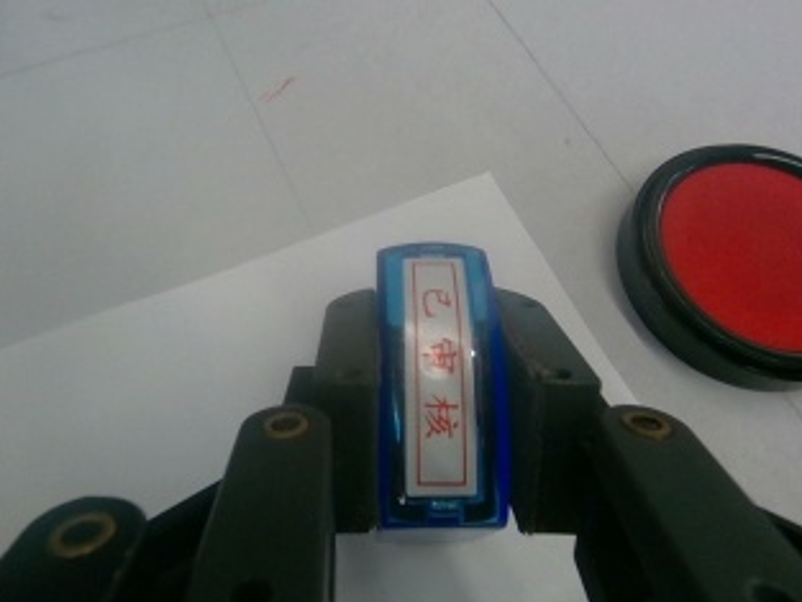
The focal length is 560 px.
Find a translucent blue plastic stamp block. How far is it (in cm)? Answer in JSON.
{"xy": [444, 454], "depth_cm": 8.0}
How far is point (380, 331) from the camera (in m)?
0.09
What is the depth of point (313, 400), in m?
0.07
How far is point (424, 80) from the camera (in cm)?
17.9
